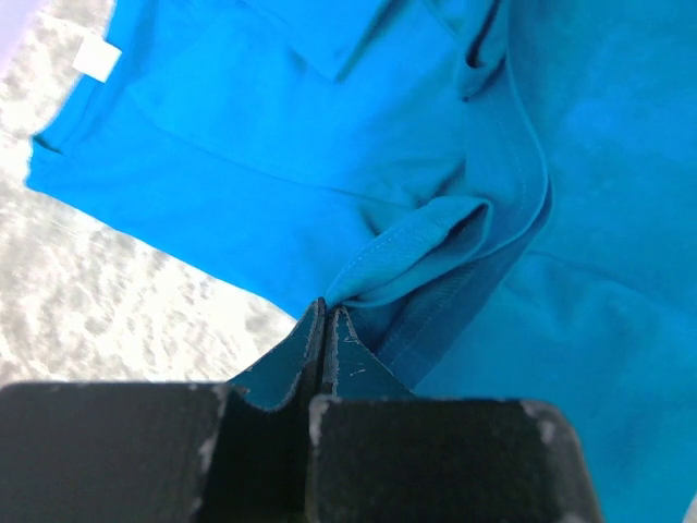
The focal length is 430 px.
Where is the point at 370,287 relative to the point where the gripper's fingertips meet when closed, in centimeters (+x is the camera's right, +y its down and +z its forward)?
(1.6, -0.8, 2.8)

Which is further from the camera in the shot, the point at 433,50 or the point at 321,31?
the point at 321,31

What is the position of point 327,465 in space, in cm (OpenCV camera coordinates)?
(-0.1, 1.4, 3.0)

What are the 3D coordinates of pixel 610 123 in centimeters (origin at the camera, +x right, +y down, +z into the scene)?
(12.0, -6.4, 19.2)

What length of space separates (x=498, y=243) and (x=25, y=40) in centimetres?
39.0

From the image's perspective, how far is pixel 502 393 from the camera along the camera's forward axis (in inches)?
7.43

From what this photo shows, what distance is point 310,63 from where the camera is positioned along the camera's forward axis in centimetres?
24.7

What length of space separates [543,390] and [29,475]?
0.192 m

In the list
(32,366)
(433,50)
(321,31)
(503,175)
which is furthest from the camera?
(32,366)

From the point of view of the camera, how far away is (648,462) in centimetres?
17.2

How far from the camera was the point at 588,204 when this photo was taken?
19.1 cm

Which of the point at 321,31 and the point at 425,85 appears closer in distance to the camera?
the point at 425,85

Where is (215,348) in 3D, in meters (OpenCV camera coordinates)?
(-0.079, 0.050, 0.254)

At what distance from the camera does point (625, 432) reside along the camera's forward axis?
6.91 inches

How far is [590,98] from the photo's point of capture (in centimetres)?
19.6

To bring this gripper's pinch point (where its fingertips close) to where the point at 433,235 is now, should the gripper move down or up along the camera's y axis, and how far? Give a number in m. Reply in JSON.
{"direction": "up", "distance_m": 0.029}

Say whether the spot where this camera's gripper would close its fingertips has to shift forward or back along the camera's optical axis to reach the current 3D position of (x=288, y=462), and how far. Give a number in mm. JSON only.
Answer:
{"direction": "back", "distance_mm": 94}

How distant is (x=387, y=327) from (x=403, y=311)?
11 mm

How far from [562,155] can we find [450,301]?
0.280 feet

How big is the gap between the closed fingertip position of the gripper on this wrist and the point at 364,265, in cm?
3.4

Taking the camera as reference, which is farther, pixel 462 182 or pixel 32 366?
pixel 32 366

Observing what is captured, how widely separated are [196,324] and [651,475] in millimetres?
238

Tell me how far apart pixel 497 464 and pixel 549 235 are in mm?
184

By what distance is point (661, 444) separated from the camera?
171 mm

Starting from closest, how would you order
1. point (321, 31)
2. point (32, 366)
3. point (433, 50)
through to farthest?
point (433, 50) < point (321, 31) < point (32, 366)

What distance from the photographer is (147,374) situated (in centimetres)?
26.5

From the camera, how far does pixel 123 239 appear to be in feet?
0.928
